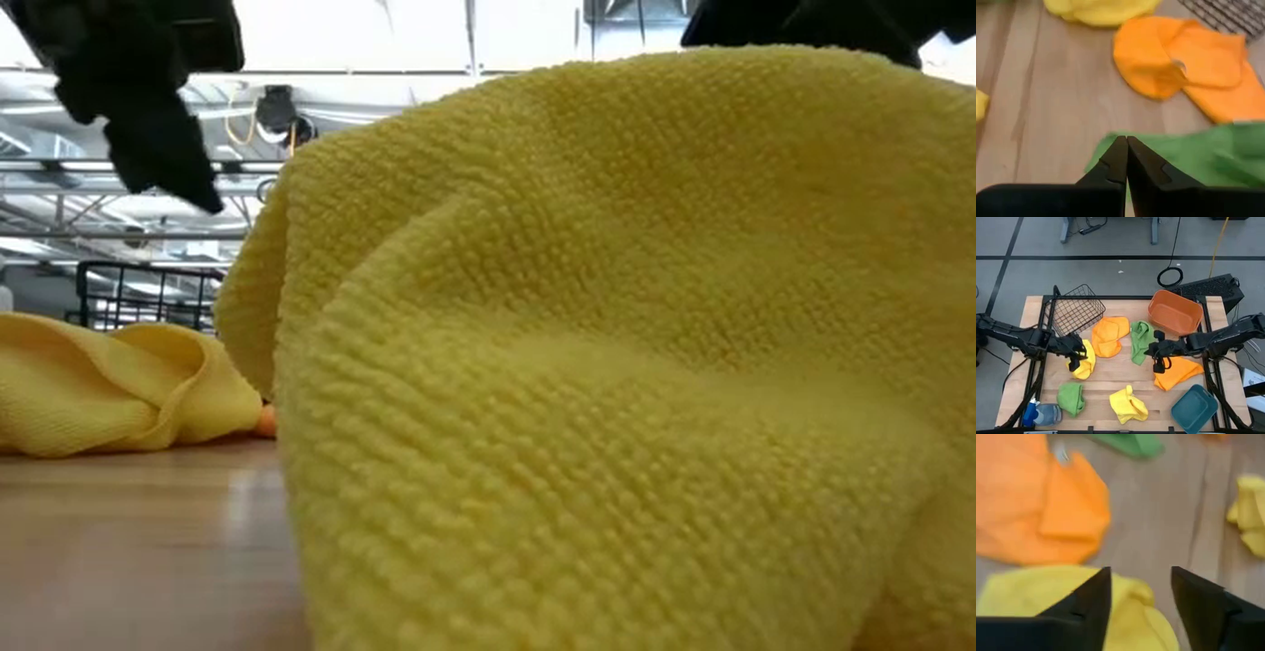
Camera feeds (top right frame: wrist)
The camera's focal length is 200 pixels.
(1) Say whether the green towel near (x=1205, y=157) is less than 40 centimetres from the pincer tips.
1) Yes
2) No
Solution: 1)
